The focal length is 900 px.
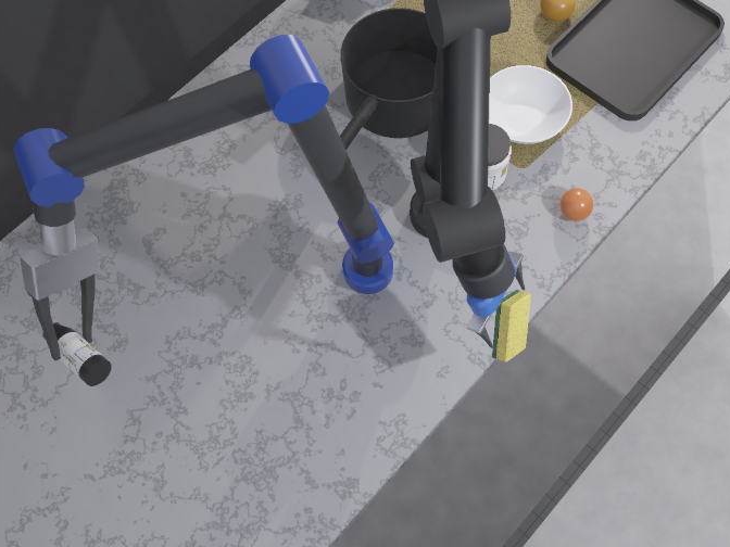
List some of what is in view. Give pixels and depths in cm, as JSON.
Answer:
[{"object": "bowl", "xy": [529, 103], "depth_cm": 162.1}, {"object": "pot", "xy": [389, 72], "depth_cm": 166.0}, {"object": "sponge", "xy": [511, 326], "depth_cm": 123.0}, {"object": "bottle", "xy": [79, 355], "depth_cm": 123.7}]

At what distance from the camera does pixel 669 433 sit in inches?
89.63

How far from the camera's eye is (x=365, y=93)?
150.8cm

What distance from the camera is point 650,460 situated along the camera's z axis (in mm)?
2250

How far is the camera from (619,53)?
1662 mm

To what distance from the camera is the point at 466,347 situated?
1.437 metres

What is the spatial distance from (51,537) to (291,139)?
2.515 feet

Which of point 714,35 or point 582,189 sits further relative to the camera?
point 714,35

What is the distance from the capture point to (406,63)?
5.468 ft

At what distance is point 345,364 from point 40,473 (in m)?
0.495

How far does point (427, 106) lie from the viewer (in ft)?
5.035

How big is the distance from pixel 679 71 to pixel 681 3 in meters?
0.174

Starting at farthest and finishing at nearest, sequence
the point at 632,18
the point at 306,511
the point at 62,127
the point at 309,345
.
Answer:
1. the point at 632,18
2. the point at 62,127
3. the point at 309,345
4. the point at 306,511

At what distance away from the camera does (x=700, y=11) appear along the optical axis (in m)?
1.694

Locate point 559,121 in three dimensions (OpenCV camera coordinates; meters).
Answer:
(0.345, -0.270, 1.580)

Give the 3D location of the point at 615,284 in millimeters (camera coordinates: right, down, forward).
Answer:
(688, 31, 2451)

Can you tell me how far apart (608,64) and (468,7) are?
753 millimetres

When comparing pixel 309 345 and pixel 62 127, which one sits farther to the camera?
pixel 62 127
